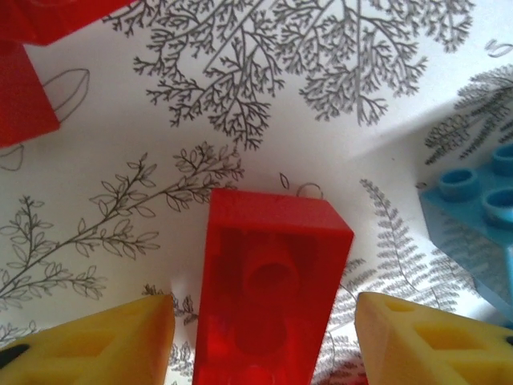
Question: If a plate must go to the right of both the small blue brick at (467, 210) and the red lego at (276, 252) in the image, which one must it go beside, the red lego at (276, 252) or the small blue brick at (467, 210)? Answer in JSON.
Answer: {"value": "the small blue brick"}

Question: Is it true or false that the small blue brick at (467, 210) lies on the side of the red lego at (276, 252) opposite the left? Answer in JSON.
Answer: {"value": "true"}

